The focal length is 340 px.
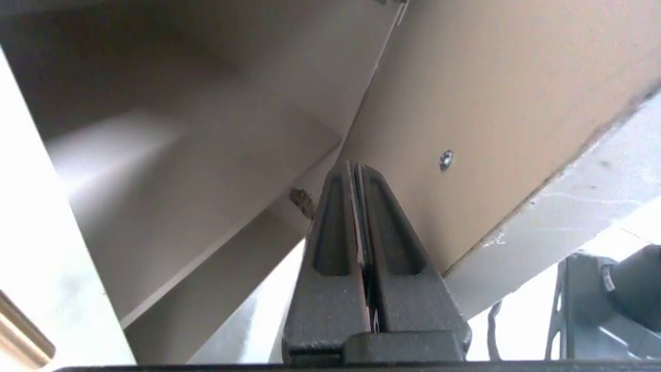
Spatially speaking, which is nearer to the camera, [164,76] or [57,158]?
[57,158]

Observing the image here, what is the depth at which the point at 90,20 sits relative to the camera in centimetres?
56.3

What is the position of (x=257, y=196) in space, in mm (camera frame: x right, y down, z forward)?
(-91, 10, 425)

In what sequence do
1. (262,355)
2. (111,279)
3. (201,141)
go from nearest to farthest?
(111,279) → (201,141) → (262,355)

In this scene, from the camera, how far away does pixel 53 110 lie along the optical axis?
0.41 metres

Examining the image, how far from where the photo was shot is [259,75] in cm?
55.5

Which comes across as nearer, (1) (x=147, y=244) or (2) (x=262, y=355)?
(1) (x=147, y=244)

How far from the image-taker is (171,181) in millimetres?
397

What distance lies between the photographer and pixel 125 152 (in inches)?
15.93

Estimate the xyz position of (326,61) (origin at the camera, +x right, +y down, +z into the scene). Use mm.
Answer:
(-4, -181, 476)

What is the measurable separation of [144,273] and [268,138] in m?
0.25

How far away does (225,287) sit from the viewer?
0.61 metres

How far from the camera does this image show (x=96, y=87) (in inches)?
18.21

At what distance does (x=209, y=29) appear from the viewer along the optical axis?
1.844 ft

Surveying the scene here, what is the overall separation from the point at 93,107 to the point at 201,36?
0.23m

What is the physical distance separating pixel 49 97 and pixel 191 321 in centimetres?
38.4

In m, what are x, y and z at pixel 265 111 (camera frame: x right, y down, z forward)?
(-0.101, -0.124, 0.533)

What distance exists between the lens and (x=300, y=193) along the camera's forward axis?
63.3 centimetres

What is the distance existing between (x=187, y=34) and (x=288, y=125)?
0.27 m

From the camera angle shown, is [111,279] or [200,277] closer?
[111,279]

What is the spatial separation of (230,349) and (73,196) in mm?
451

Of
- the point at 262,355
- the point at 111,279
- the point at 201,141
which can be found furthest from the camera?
the point at 262,355

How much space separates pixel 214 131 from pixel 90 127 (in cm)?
14.7
